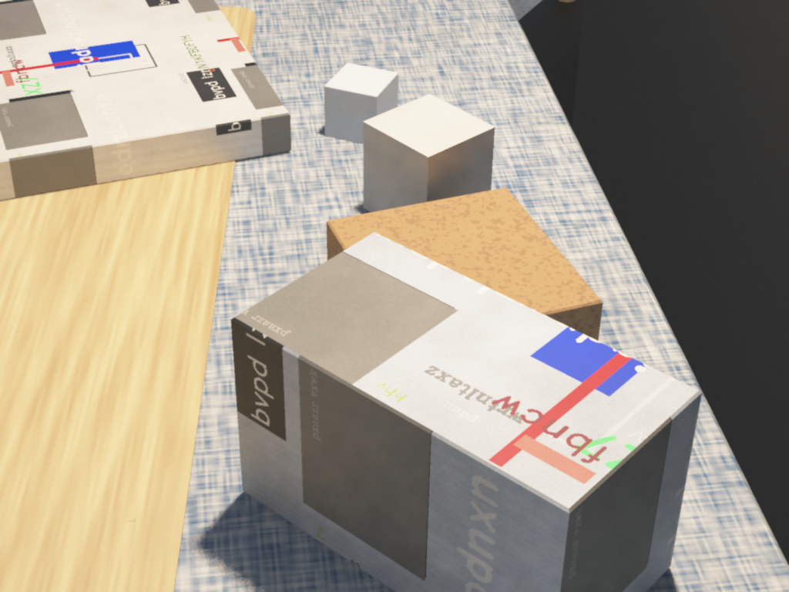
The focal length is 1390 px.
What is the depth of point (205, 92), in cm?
66.7
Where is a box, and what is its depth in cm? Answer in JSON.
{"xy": [457, 432], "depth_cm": 38.9}
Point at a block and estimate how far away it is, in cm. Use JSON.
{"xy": [424, 155], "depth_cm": 57.6}
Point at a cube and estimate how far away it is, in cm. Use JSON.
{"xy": [357, 99], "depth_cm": 65.9}
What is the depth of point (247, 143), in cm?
65.2
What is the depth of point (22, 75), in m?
0.679
